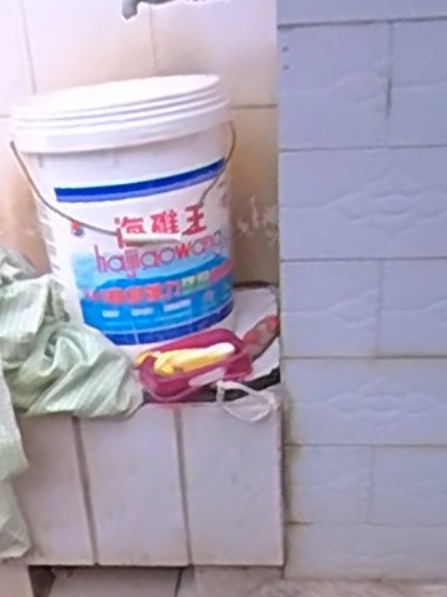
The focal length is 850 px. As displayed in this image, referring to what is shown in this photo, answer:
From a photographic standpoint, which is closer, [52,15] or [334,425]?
[334,425]

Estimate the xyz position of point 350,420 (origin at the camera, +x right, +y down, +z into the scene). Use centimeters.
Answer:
(17.6, 17.0, 117.7)

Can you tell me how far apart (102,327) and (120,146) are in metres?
0.256

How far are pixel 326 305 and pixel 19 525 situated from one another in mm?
543

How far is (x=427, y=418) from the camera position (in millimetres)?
1179

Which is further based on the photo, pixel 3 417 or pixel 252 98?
pixel 252 98

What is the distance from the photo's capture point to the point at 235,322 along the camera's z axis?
1.239m

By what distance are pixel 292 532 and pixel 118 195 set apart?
1.804 feet

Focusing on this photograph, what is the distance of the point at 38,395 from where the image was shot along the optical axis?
3.583 ft

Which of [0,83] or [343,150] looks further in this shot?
[0,83]

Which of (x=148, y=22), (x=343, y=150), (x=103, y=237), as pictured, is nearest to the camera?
(x=343, y=150)

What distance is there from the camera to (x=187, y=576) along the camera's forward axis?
133.2cm

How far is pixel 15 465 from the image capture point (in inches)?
42.24

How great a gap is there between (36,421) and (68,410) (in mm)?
83

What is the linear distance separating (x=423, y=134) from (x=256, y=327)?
409 millimetres

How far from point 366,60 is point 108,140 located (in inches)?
13.62

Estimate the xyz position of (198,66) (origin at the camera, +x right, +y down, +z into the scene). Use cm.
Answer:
(-4.1, -36.2, 136.1)

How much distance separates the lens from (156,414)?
1.153 meters

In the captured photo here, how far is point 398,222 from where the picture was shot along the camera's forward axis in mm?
1072

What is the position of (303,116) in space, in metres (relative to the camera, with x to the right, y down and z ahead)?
(0.094, -0.213, 1.025)

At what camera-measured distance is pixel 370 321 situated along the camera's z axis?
1.102m

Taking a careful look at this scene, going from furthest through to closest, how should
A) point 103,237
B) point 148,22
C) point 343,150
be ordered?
point 148,22
point 103,237
point 343,150

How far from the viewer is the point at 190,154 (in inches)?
44.89
